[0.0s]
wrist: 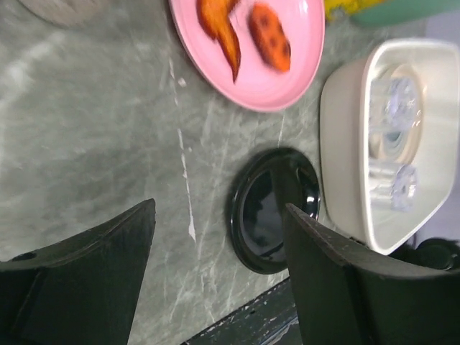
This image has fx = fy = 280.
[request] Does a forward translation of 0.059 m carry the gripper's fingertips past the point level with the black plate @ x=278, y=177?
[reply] No.
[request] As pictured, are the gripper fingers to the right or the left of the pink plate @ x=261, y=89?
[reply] left
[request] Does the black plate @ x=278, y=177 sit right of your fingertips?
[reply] Yes.
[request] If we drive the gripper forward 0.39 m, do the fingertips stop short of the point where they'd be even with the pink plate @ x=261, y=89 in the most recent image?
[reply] No.
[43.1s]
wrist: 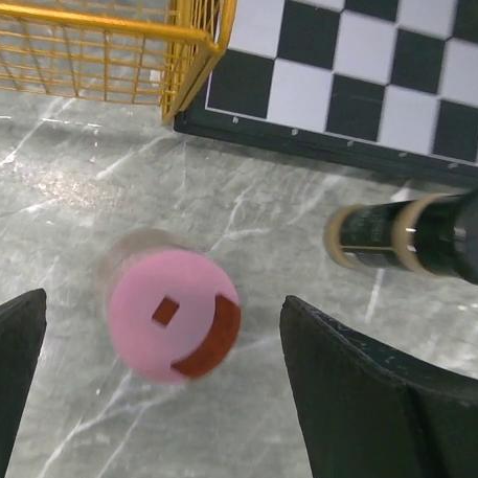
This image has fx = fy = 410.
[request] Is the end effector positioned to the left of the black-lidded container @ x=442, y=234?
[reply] Yes.
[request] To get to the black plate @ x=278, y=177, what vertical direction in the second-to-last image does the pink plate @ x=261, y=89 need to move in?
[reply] down
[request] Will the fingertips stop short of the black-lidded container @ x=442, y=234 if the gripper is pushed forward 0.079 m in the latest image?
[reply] No.
